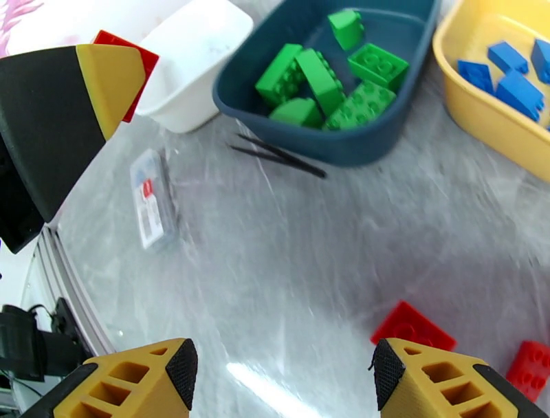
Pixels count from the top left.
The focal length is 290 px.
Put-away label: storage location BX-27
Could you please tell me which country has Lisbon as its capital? Lisbon is the capital of Portugal.
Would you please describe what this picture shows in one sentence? A gripper with yellow and black fingers is above a grey table with loose red bricks, a dark bin of green bricks, a yellow bin of blue bricks and an empty-looking white container.
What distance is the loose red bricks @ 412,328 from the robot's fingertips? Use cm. about 9.9 cm
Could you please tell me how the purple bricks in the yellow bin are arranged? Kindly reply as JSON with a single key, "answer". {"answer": "The bricks in the yellow bin are blue, not purple, and they lie loosely scattered."}
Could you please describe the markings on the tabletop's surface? The tabletop is covered in pale scratches and cloudy streaks.
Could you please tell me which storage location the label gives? The label gives storage location BX-27.
